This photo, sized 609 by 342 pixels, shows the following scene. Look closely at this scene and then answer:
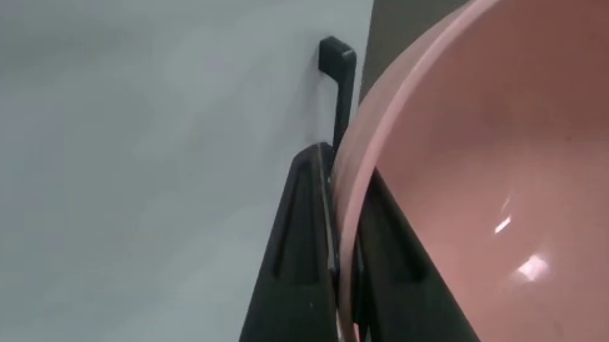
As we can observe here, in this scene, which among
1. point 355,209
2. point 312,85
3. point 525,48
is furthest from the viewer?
point 312,85

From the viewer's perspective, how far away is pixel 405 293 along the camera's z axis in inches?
2.87

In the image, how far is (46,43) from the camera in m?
0.148

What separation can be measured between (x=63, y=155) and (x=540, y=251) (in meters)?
0.203

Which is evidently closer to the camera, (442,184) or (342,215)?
(342,215)

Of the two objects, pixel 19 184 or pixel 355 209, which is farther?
pixel 19 184

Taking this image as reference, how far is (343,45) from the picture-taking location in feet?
0.810

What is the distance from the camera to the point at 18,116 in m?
0.156

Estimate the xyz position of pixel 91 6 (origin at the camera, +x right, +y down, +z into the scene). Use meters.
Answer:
(-0.078, -0.060, 0.150)

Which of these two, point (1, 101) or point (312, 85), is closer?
point (1, 101)

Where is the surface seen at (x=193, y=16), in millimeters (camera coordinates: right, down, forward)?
(-48, -67, 180)

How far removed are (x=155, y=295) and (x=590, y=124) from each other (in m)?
0.270

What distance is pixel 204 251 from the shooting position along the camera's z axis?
0.955ft

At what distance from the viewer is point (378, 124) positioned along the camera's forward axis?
0.286 feet

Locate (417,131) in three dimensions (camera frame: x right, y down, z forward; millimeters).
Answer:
(37, -13, 136)

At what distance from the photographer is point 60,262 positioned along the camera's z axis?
0.696ft

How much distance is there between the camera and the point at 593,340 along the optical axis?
14.7 cm

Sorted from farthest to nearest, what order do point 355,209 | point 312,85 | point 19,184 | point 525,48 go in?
point 312,85
point 19,184
point 525,48
point 355,209

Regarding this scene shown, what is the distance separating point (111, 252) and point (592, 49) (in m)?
0.241

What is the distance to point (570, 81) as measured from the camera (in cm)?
13.9

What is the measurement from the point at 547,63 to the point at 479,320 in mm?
95

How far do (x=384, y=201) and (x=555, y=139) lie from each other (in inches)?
3.89

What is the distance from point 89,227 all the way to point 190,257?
8.6cm
